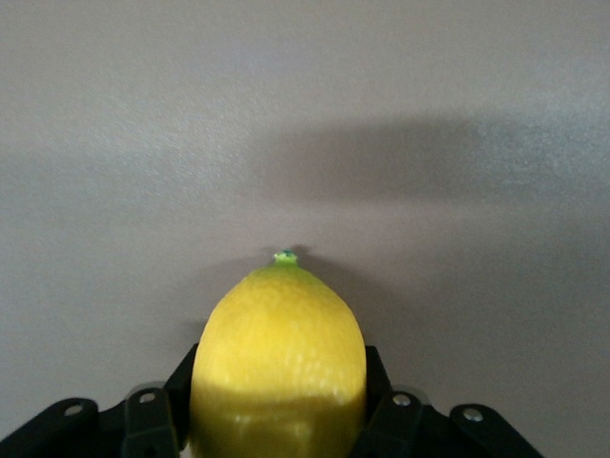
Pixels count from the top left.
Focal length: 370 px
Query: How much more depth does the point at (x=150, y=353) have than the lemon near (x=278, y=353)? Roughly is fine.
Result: Roughly 64 mm
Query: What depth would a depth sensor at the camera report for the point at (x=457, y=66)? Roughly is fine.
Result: Roughly 138 mm
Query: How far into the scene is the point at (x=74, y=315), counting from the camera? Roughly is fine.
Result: Roughly 167 mm
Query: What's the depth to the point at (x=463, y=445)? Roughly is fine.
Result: Roughly 99 mm
